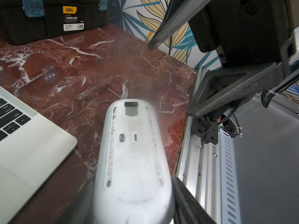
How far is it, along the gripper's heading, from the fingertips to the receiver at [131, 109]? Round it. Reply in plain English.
The remaining forward travel before the fingers are even with the receiver at [131, 109] is 2in.
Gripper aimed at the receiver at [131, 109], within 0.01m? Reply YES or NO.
NO
